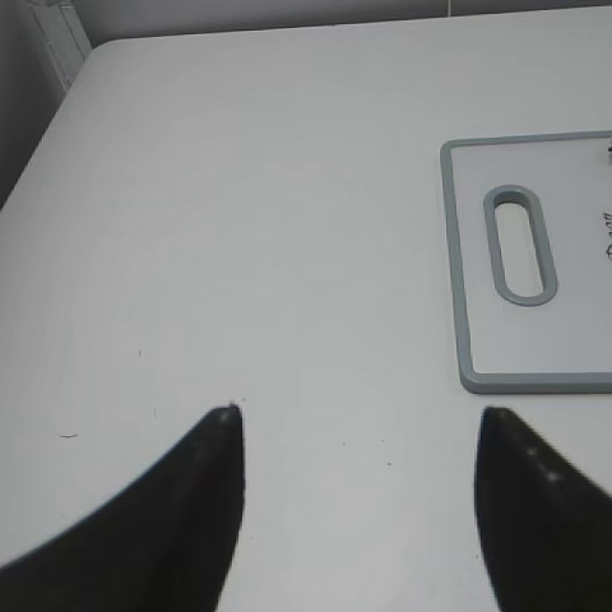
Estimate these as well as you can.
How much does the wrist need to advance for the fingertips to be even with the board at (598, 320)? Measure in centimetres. about 26.2 cm
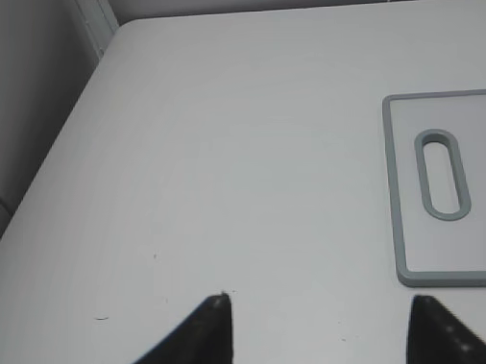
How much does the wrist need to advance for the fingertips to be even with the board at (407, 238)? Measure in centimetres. about 26.3 cm
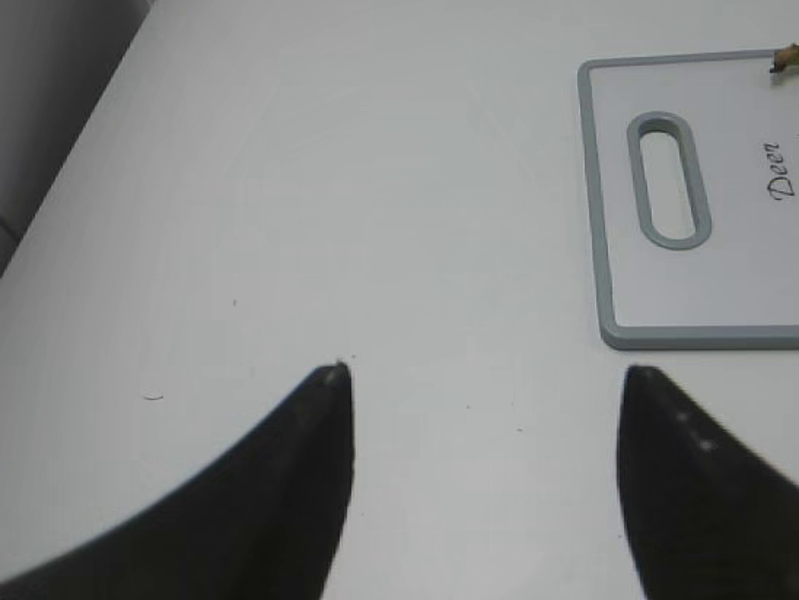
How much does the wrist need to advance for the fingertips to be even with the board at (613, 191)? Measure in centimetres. about 31.9 cm
